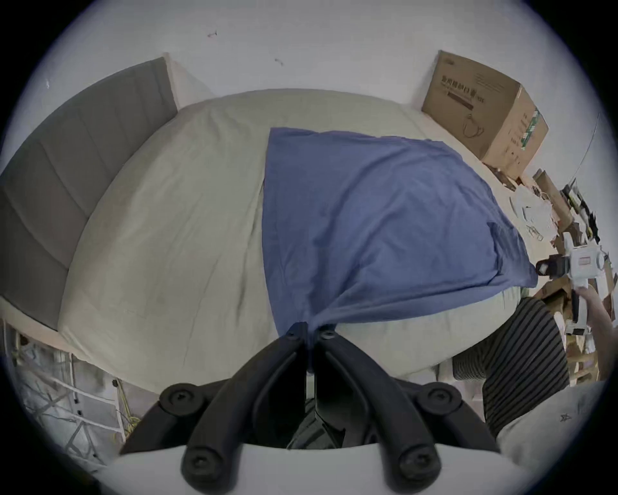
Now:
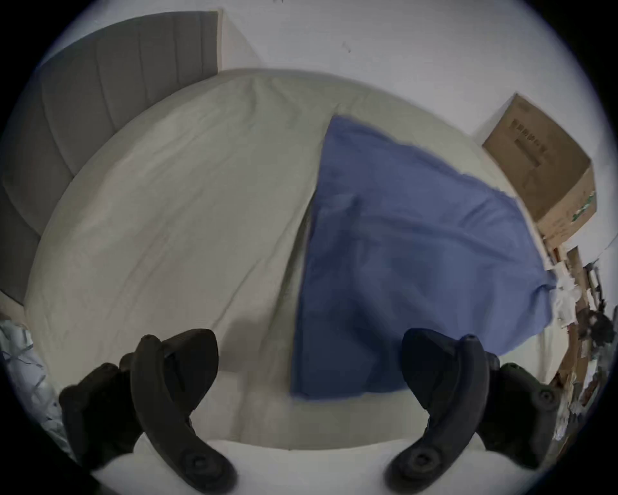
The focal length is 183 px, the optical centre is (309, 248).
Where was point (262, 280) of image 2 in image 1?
[246, 218]
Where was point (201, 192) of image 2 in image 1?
[205, 192]
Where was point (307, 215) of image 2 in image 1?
[262, 187]
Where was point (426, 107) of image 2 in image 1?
[360, 90]
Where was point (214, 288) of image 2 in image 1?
[224, 228]
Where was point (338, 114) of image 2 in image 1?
[276, 125]
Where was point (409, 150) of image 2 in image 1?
[329, 134]
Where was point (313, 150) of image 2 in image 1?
[261, 155]
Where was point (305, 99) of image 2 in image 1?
[252, 120]
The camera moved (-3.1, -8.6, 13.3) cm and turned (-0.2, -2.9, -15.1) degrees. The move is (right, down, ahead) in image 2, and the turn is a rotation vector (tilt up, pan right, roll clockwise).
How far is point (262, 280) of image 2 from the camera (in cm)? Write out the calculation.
Same point in image 1: (246, 218)
Lens distortion: small
Without the rotation = (246, 218) rotated by (0.2, 2.9, 15.1) degrees = (266, 204)
Disparity in y = 204 - 280 = -76 px
Pixels from centre = 204 - 248 = -44 px
Depth = (focal length * move down - pixels from centre * move ahead) / disparity = (183 * (-8.6) - (-44) * 13.3) / (-76) = (-1573.8 - (-585.2)) / (-76) = -988.6 / (-76) = 13.0 cm
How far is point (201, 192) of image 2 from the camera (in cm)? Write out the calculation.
Same point in image 1: (205, 192)
Lens distortion: too large to triangulate
Depth by eye: about 15.0 cm
